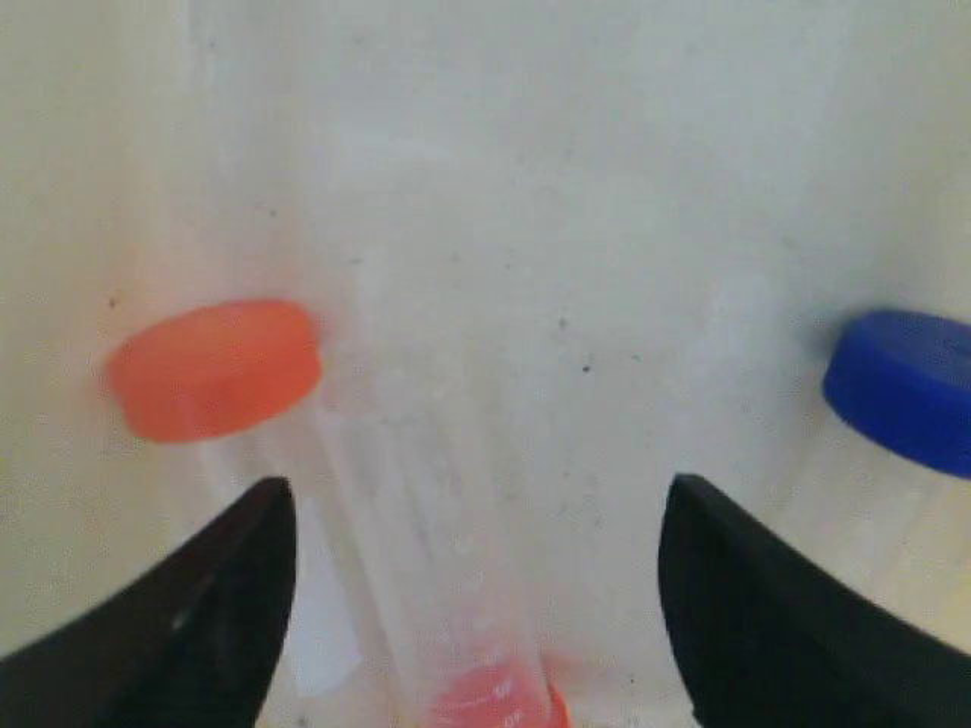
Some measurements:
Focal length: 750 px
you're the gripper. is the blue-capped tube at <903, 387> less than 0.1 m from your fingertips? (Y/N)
Y
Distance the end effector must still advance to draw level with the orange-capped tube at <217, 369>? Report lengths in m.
0.016 m
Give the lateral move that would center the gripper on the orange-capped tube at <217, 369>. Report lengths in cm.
left by 4.4 cm
